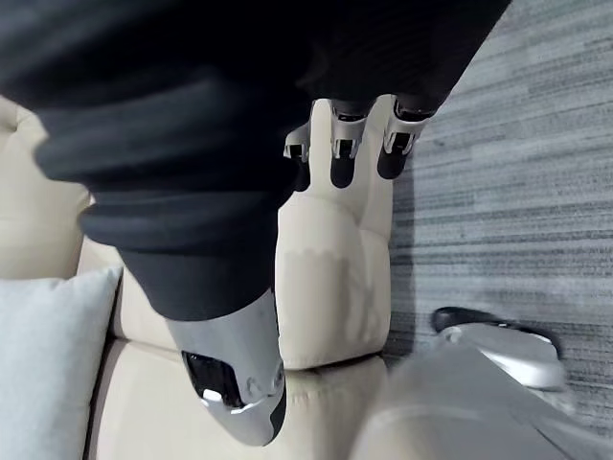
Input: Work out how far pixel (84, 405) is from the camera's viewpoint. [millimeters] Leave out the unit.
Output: 471
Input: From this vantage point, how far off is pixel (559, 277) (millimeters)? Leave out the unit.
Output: 505
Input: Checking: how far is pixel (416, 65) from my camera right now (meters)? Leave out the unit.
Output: 0.06
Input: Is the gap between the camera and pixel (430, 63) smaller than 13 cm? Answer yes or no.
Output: Yes.
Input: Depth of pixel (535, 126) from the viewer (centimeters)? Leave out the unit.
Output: 58
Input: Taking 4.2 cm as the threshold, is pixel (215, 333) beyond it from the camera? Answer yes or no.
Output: Yes.
